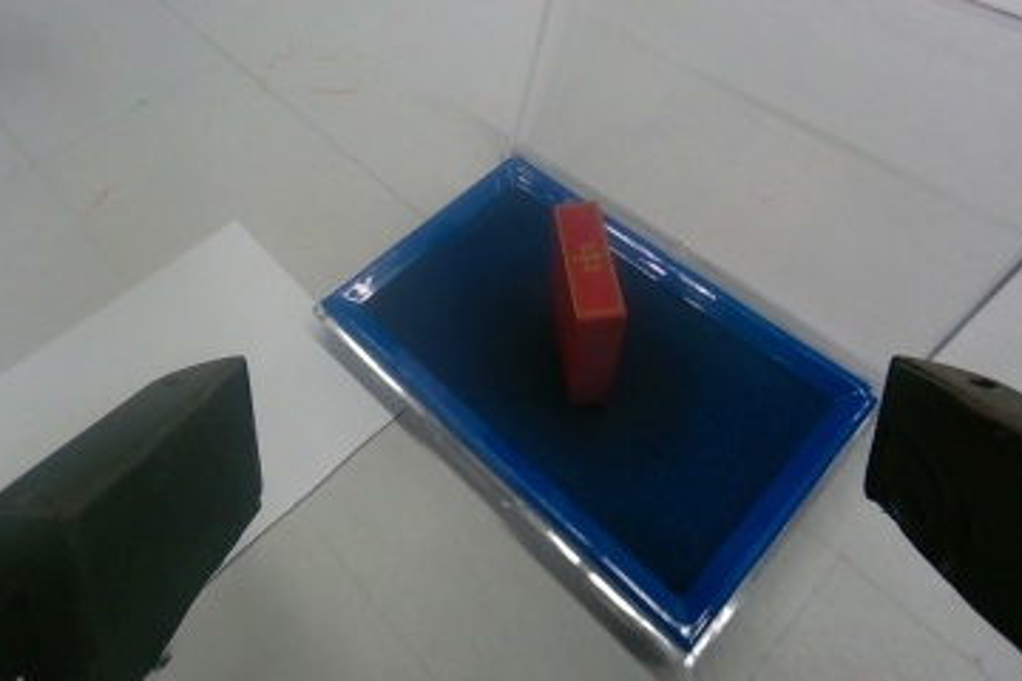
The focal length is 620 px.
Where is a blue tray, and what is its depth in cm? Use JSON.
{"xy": [671, 475], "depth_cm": 15.1}
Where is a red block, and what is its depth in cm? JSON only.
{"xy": [591, 307], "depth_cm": 12.5}
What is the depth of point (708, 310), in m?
0.17
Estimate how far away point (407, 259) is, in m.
0.19
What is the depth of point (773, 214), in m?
0.21
